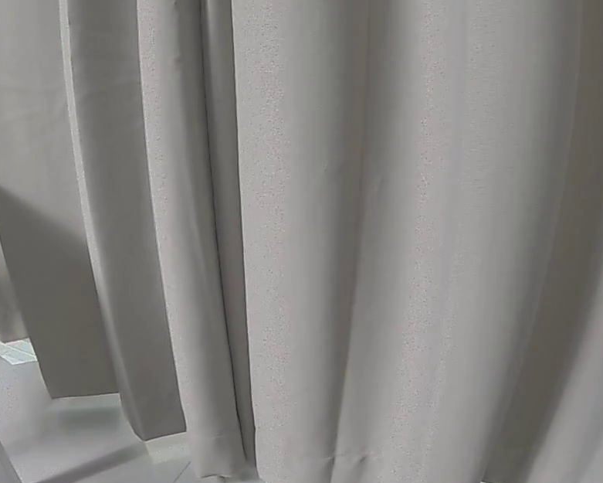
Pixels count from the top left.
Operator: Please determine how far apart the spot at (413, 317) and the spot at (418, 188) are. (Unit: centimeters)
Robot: 10.9 cm
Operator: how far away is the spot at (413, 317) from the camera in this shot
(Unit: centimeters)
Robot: 33.7 cm
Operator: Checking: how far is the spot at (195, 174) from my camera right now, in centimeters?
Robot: 34.6 cm
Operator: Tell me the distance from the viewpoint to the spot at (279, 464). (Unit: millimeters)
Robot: 417 mm
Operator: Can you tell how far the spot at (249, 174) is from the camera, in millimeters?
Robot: 346 mm
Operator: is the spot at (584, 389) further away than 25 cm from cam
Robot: Yes
